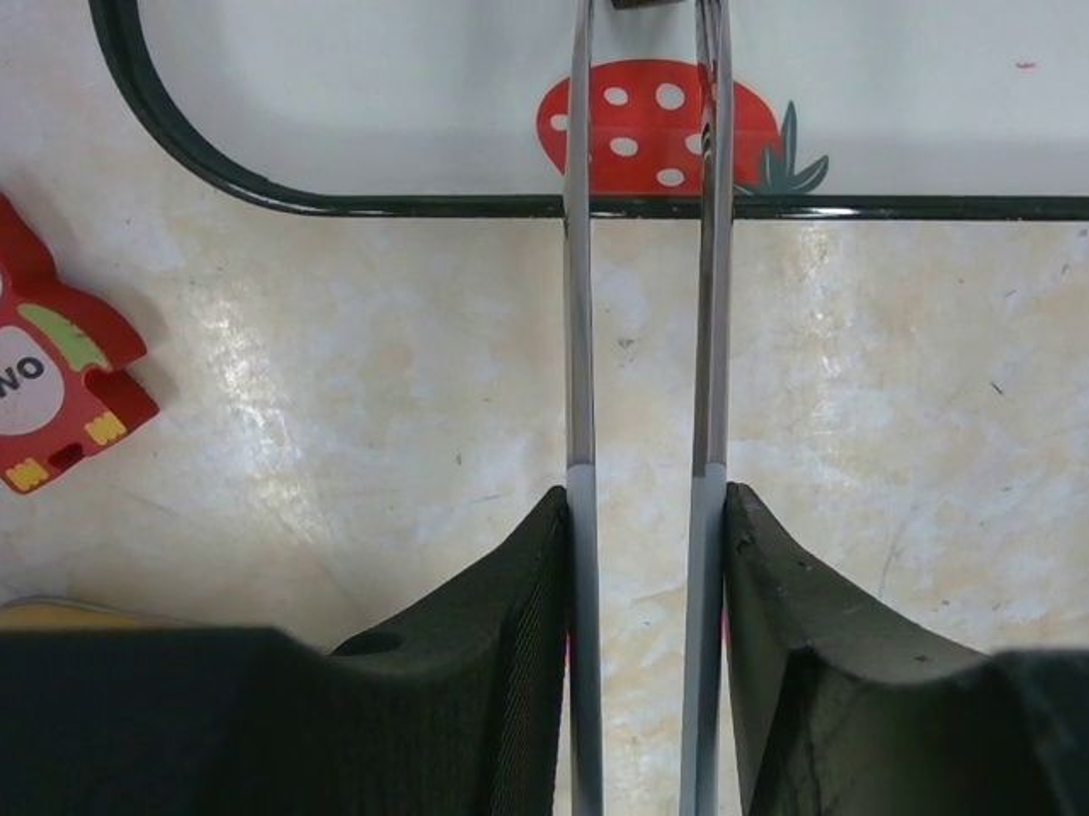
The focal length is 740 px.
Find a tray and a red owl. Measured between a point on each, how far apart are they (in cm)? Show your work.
Tray: pixel (1021, 109), depth: about 21.7 cm
Red owl: pixel (29, 398), depth: about 18.8 cm
Gap across the image: about 28.5 cm
Depth gap = 21.7 - 18.8 = 2.9 cm
Distance = sqrt(gap across the image^2 + depth gap^2) = sqrt(28.5^2 + 2.9^2) = 28.6 cm
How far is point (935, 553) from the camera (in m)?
0.27
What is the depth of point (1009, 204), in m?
0.21
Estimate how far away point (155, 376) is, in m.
0.21
